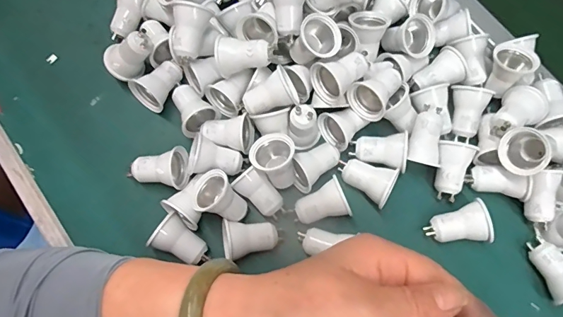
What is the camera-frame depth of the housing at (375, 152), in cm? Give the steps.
Opposite edges: (350, 153), (407, 153)
Physical size across the line of sight ≈ 4.6 cm
Apparent size = 407 − 350 = 57 px
Focal length ≈ 410 px
Depth = focal length × physical size / apparent size = 410 × 4.6 / 57 = 33.1 cm
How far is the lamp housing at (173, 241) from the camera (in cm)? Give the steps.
Opposite edges: (157, 226), (201, 259)
Physical size across the line of sight ≈ 4.2 cm
Apparent size = √((201 − 157)² + (259 − 226)²) = 55 px
Depth = focal length × physical size / apparent size = 410 × 4.2 / 55 = 31.3 cm
